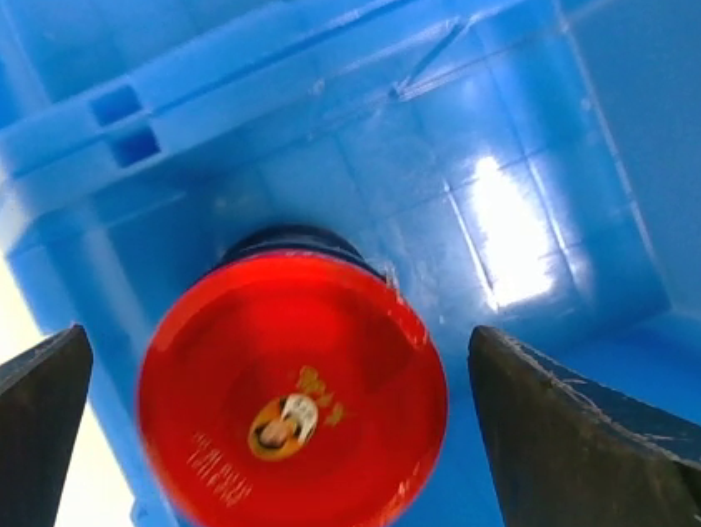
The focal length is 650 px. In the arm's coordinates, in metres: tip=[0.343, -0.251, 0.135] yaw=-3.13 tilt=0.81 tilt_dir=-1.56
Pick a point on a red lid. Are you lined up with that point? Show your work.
Red lid: at (292, 382)
Going straight down, the gripper lands at: (277, 344)
Offset right in the picture ≈ 0.003 m
Offset up in the picture ≈ -0.005 m
Picture right, in the arm's axes = (cos(yaw), sin(yaw)) = (cos(-3.13), sin(-3.13)) = (-1.000, -0.012)
Picture up, in the arm's axes = (-sin(yaw), cos(yaw)) = (0.012, -1.000)
Move = offset right × picture right + offset up × picture up = 0.003 × (-1.000, -0.012) + (-0.005) × (0.012, -1.000) = (-0.003, 0.005) m
Target = tip + move = (0.343, -0.251) + (-0.003, 0.005) = (0.340, -0.246) m
Distance to move = √((-0.003)² + 0.005²) = 0.006 m
Lined up (within 0.02 m)? 0.006 < 0.02, so yes
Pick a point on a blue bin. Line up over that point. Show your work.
Blue bin: at (525, 77)
Going straight down, the gripper lands at: (277, 344)
Offset right in the picture ≈ 0.098 m
Offset up in the picture ≈ 0.084 m
Picture right, in the arm's axes = (cos(yaw), sin(yaw)) = (cos(-3.13), sin(-3.13)) = (-1.000, -0.012)
Picture up, in the arm's axes = (-sin(yaw), cos(yaw)) = (0.012, -1.000)
Move = offset right × picture right + offset up × picture up = 0.098 × (-1.000, -0.012) + 0.084 × (0.012, -1.000) = (-0.097, -0.085) m
Target = tip + move = (0.343, -0.251) + (-0.097, -0.085) = (0.246, -0.336) m
Distance to move = √((-0.097)² + (-0.085)²) = 0.129 m
Lined up before the move (within 0.02 m)? 0.129 ≥ 0.02, so no
